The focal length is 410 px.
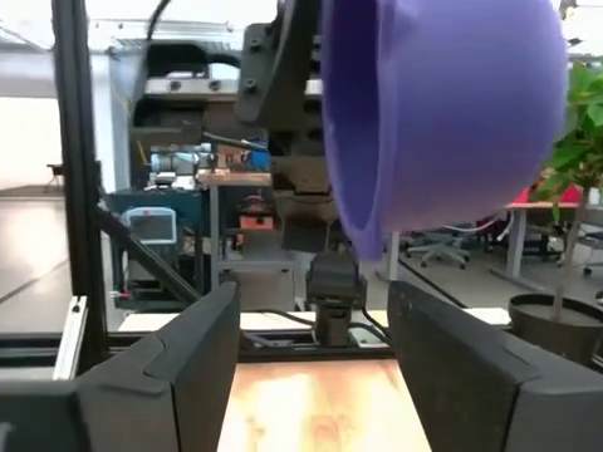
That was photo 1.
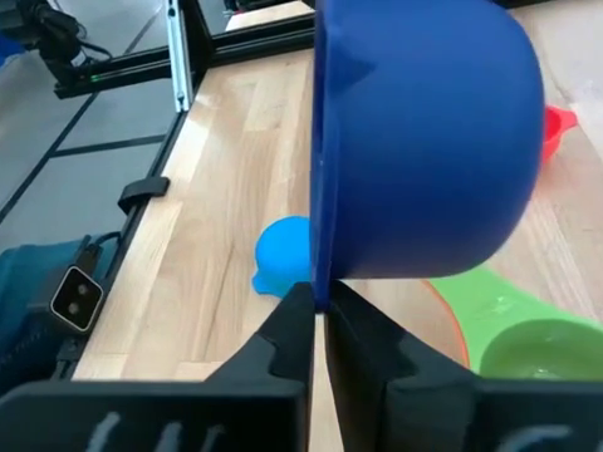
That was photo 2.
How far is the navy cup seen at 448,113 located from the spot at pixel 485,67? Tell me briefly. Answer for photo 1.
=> About 1.2 cm.
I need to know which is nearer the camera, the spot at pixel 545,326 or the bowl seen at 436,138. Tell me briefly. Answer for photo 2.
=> The bowl seen at 436,138, it seems.
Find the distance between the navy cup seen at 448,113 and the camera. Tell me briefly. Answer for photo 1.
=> About 8.8 cm from the camera.
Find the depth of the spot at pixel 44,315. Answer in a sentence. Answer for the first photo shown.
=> The depth is 256.8 cm.
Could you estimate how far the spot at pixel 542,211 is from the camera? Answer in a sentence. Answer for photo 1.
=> The spot at pixel 542,211 sits about 357.1 cm away.
